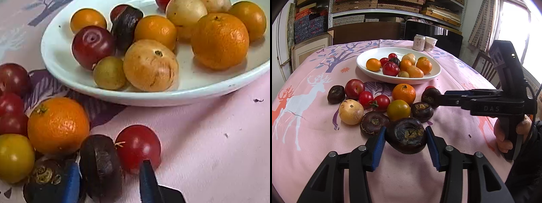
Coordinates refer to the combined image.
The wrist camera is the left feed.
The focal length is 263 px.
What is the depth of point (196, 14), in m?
0.207
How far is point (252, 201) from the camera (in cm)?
12.3
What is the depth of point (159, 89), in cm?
18.2
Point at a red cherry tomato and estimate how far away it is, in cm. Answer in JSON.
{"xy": [138, 148], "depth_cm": 15.0}
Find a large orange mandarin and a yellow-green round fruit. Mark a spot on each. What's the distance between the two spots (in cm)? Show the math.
Large orange mandarin: at (58, 126), depth ≈ 17.2 cm
Yellow-green round fruit: at (9, 158), depth ≈ 16.9 cm
Offset across the image ≈ 4.2 cm
Depth offset = 17.2 − 16.9 = 0.3 cm
Straight-line distance = √(offset across the image² + depth offset²) = √(4.2² + 0.3²) = 4.2 cm
